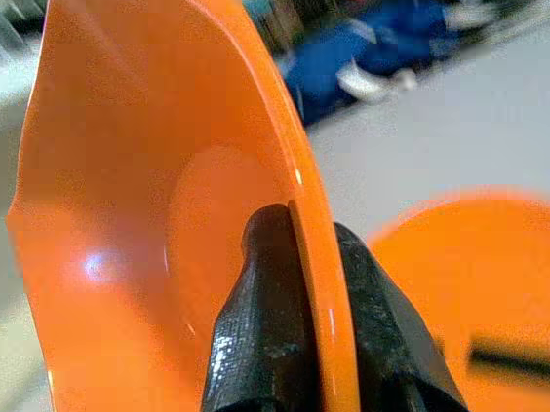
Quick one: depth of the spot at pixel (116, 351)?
19 centimetres
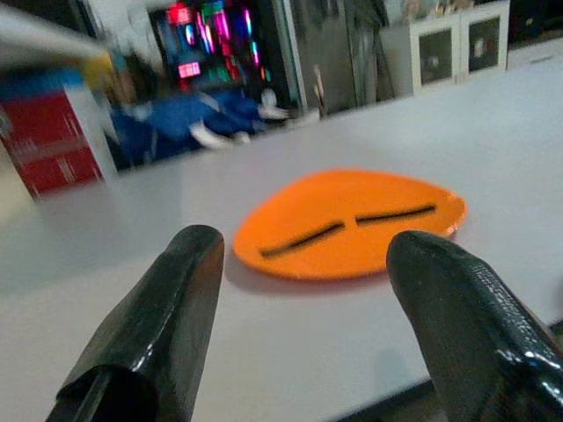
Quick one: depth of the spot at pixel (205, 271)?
8 centimetres
